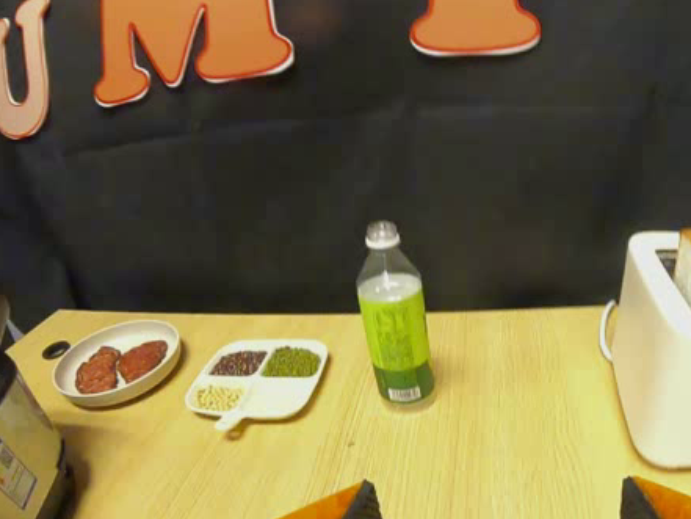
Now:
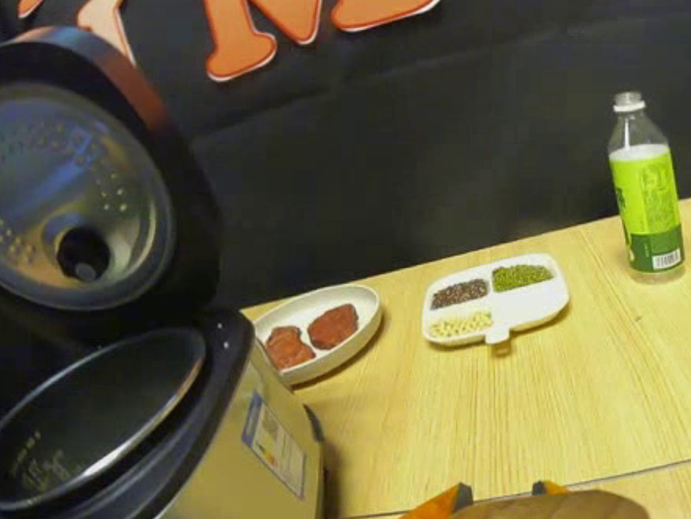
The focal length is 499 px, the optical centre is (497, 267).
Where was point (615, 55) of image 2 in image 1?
[464, 144]
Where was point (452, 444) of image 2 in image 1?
[154, 502]
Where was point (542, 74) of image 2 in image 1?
[379, 154]
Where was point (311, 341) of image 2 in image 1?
[119, 368]
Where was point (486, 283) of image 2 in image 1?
[263, 360]
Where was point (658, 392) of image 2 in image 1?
out of view
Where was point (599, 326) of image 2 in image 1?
[317, 439]
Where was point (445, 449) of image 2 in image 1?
[148, 504]
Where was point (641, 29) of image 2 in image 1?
[496, 118]
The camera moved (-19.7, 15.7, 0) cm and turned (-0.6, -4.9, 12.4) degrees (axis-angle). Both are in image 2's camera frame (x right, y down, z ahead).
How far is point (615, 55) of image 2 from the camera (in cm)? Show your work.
Match in image 1: (464, 144)
Lens distortion: too large to triangulate
Depth by eye ≈ 62.6 cm
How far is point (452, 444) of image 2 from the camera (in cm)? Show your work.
Match in image 1: (154, 502)
Lens distortion: too large to triangulate
Depth by eye ≈ 35.7 cm
